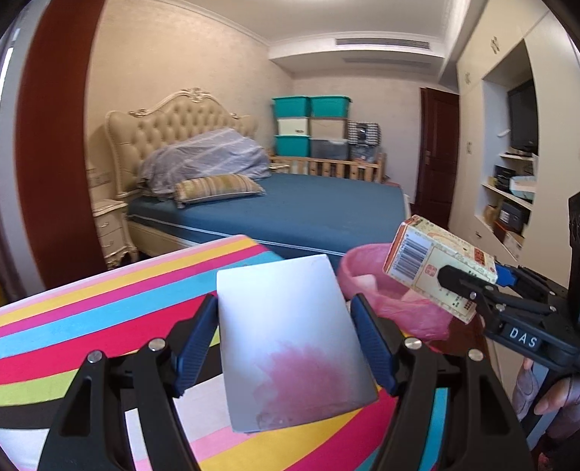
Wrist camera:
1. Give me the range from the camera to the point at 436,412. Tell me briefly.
About 15 cm.
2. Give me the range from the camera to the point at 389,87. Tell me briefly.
About 315 cm.
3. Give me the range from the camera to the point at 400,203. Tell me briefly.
About 150 cm.
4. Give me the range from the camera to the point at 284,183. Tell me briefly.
About 196 cm.
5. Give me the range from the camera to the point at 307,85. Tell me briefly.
About 378 cm.
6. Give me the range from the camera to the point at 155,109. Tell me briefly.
About 164 cm.
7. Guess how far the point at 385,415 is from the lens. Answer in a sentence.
It's roughly 17 cm from the lens.
